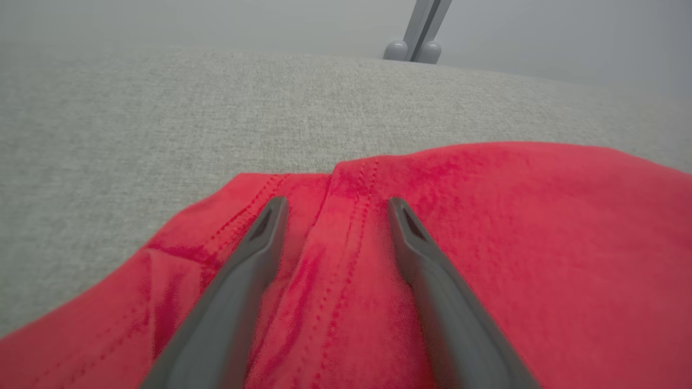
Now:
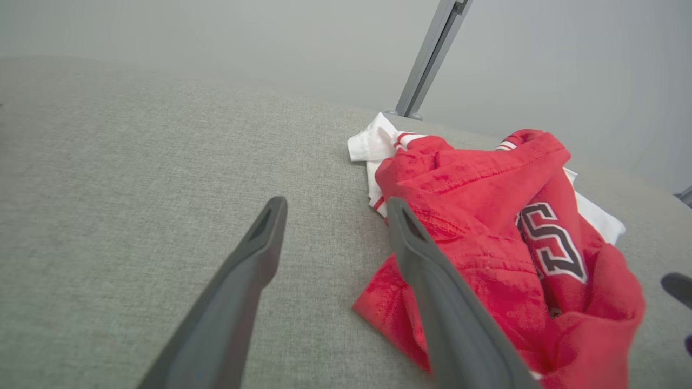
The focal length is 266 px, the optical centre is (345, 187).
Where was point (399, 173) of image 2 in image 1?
moved
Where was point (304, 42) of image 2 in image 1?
out of view
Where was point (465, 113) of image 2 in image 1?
[507, 35]
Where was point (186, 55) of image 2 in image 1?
out of view
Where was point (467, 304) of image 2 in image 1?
on the gripper
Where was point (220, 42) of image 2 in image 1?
out of view
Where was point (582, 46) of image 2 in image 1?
out of view
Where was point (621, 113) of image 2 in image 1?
out of view
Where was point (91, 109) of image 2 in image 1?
out of view
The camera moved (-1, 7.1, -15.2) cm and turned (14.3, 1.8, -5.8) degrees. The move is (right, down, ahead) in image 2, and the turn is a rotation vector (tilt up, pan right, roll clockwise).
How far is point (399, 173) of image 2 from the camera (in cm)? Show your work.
Same point in image 1: it moved, so can't triangulate
Depth ≈ 16.7 cm
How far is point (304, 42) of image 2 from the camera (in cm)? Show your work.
Same point in image 1: out of view, so can't triangulate
Depth ≈ 55.1 cm
